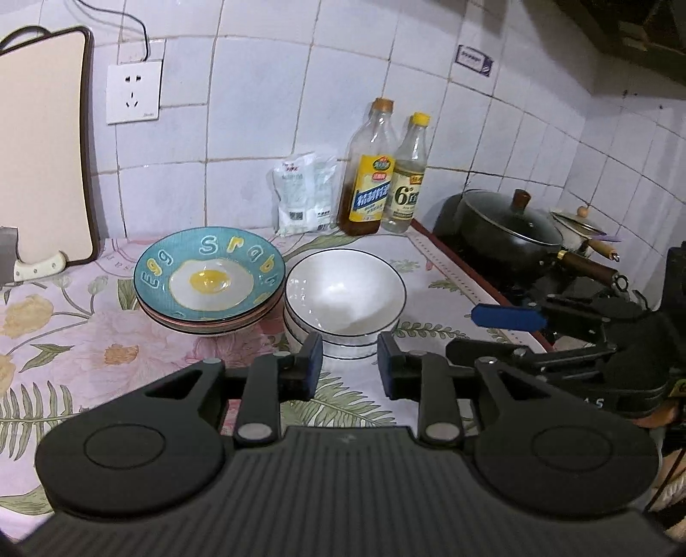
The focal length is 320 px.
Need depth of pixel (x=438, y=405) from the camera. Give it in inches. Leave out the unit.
2.8
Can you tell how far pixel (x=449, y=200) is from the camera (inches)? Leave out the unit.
30.2
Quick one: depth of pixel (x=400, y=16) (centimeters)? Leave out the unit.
43.7
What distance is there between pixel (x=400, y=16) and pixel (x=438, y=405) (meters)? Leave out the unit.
0.609
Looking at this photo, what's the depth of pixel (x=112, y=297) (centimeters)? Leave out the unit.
35.3
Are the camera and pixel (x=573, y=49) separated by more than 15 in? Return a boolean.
True
